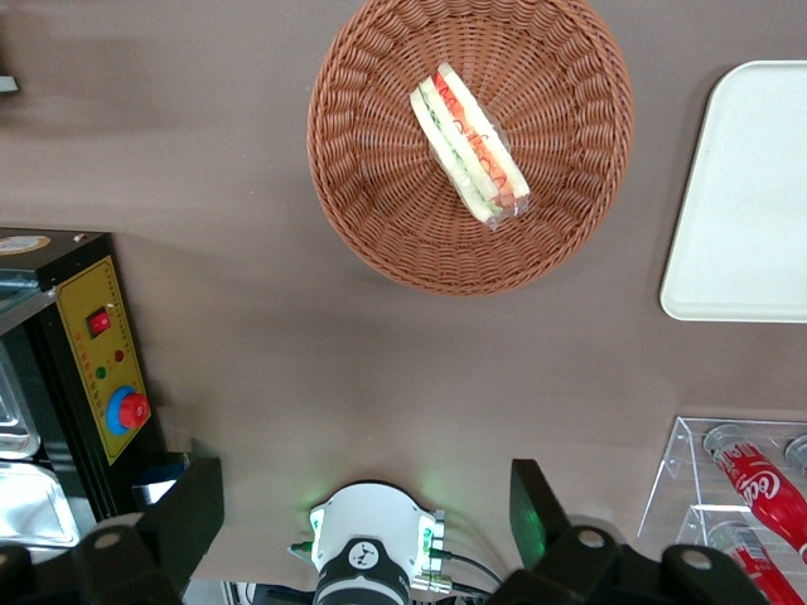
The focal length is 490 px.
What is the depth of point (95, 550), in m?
0.10
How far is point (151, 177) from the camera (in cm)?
52.8
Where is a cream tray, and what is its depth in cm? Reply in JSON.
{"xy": [744, 189], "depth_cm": 50.0}
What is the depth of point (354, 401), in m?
0.65
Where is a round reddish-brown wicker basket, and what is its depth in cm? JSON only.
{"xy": [378, 227], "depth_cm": 51.3}
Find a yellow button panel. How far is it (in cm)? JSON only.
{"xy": [101, 364], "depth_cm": 54.6}
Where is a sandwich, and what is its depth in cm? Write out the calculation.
Position in the image: (469, 145)
Edges: (440, 163), (495, 130)
Size in pixels = √((495 - 440)² + (163 - 130)²) = 64 px
True size ≈ 5.2 cm
Depth = focal length × true size / size in pixels = 490 × 5.2 / 64 = 39.8 cm
